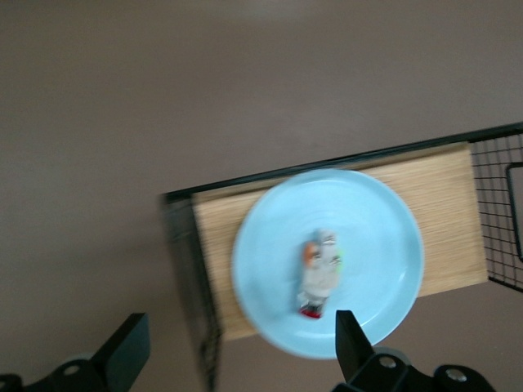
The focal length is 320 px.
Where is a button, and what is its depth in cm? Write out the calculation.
Location: (319, 273)
Edges: (314, 318), (326, 230)
Span in pixels = √((326 − 314)² + (318 − 230)²) = 89 px
Actual span ≈ 9.1 cm
Distance from the camera = focal length × actual span / span in pixels = 320 × 9.1 / 89 = 32.7 cm
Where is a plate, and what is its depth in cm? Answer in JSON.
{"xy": [368, 246], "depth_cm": 32.1}
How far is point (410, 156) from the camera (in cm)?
32.4
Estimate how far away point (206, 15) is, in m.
0.45
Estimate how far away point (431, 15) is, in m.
0.48
